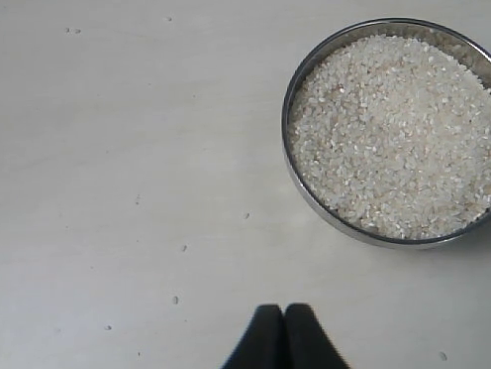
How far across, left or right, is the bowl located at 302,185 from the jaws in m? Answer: right: 0.012 metres
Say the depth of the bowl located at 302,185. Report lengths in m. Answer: approx. 0.260 metres
